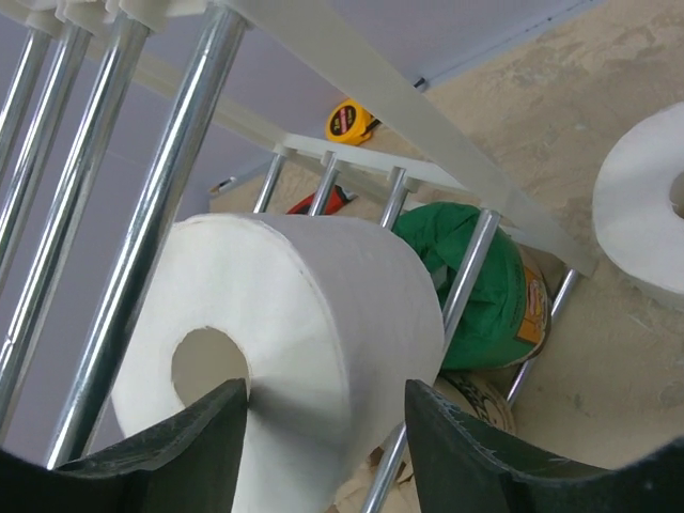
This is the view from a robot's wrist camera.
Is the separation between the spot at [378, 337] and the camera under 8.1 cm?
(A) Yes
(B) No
(B)
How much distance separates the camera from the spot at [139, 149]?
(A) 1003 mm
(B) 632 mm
(B)
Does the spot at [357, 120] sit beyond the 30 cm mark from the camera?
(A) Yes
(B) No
(A)
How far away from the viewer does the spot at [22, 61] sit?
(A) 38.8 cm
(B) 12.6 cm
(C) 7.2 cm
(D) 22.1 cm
(D)
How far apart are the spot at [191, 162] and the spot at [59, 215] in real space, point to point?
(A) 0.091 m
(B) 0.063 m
(B)
